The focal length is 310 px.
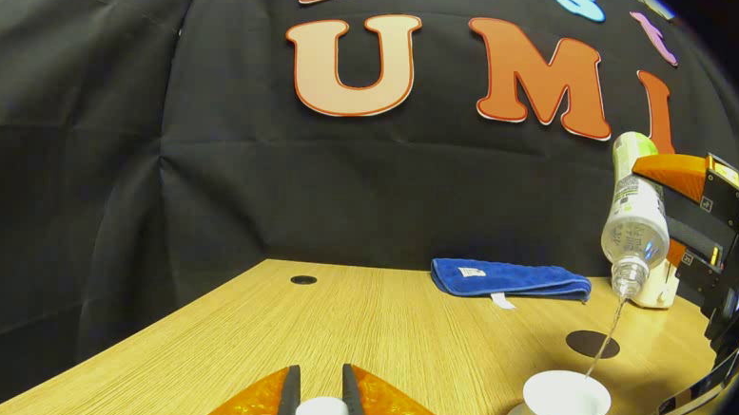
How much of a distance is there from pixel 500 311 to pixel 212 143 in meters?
0.734

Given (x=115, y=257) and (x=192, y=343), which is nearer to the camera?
(x=192, y=343)

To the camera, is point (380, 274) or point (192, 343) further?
point (380, 274)

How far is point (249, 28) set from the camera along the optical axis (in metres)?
0.604

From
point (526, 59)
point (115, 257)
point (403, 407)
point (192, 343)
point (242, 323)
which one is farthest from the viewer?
point (526, 59)

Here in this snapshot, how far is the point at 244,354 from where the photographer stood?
28.0cm

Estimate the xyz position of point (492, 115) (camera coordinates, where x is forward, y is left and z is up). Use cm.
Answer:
(62.5, -28.3, 24.1)

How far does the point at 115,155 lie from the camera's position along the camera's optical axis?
17.57 inches

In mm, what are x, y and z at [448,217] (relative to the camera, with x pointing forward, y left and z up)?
(685, -182, -24)

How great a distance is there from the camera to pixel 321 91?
65.4 cm

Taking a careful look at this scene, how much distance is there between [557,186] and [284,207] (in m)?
0.655

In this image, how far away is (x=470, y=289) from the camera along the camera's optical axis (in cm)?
57.2

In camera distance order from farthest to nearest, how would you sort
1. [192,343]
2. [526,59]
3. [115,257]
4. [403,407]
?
[526,59]
[115,257]
[192,343]
[403,407]

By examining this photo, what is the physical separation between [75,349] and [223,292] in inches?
13.60

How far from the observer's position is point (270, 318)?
390 mm

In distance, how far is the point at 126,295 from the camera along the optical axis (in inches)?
18.13

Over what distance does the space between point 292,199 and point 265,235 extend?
0.124 m

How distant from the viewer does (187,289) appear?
0.666 meters

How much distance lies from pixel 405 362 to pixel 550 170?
0.577 metres

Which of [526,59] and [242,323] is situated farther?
[526,59]

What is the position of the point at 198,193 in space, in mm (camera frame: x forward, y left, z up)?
(648, 406, 50)

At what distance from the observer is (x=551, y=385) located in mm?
173

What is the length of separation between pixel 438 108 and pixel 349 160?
248 mm
